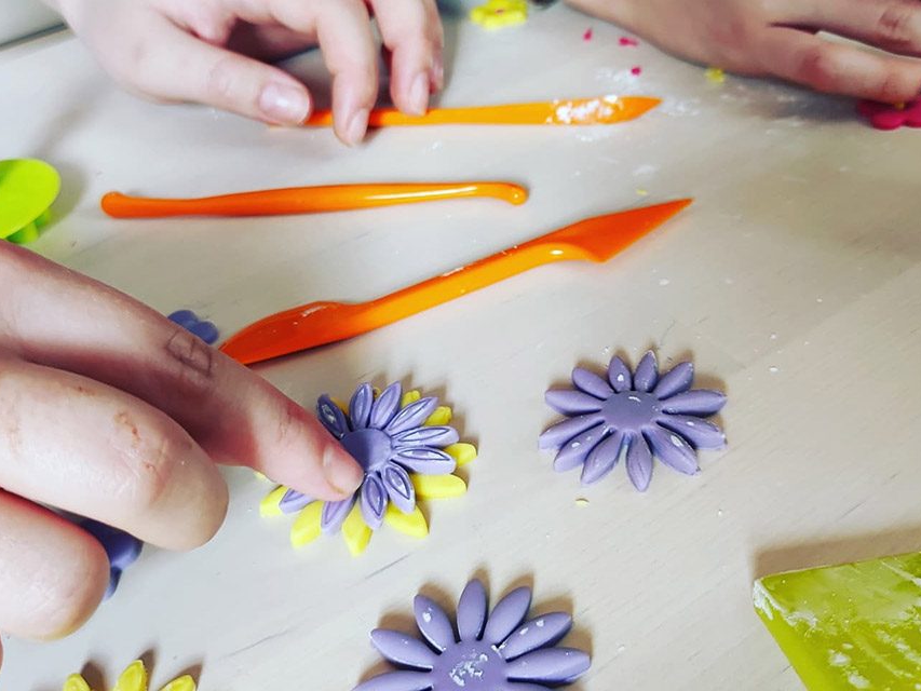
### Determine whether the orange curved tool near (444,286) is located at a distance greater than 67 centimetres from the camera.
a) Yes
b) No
b)

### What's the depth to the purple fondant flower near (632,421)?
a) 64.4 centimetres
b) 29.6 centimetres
b)

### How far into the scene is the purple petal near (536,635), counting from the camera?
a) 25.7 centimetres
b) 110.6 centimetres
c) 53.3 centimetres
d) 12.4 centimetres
a)

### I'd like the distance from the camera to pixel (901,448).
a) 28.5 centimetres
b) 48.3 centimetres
a)

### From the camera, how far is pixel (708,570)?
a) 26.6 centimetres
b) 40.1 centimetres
a)

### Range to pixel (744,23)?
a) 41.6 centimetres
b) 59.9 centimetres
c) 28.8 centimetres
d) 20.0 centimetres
a)

